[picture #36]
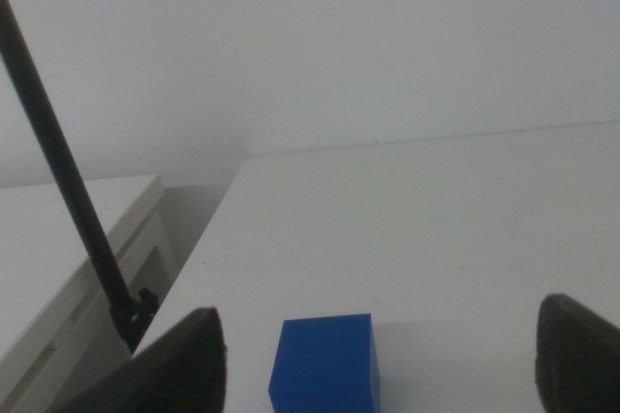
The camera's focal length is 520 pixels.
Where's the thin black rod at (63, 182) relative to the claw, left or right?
Hmm, left.
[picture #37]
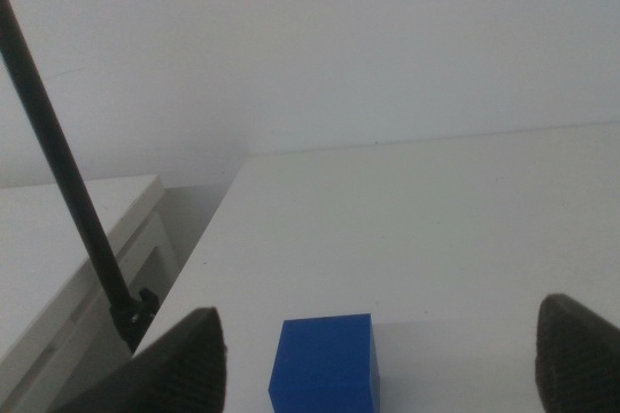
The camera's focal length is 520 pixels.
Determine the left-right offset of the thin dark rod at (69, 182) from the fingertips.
Just about 25.2 centimeters left.
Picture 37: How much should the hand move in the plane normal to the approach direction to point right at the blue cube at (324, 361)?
About 2.6 centimeters left and 10.1 centimeters down.
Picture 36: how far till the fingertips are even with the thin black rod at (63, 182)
Something like 31.3 centimeters.
